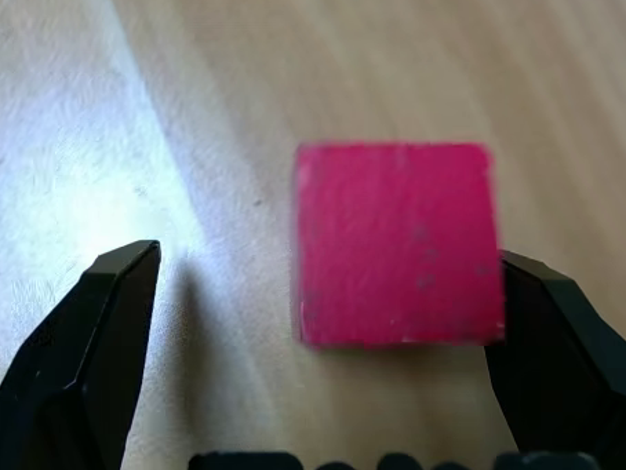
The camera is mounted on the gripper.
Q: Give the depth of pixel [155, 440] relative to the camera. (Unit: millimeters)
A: I'd estimate 131 millimeters.
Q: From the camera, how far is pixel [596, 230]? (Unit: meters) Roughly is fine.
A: Approximately 0.14 meters.
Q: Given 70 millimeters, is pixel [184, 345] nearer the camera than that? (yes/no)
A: No.
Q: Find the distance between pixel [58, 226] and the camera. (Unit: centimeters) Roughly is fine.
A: Around 14 centimeters.
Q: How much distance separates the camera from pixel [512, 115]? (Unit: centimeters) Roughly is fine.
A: 15 centimeters.
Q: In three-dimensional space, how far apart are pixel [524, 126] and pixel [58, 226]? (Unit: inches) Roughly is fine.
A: I'd say 5 inches.
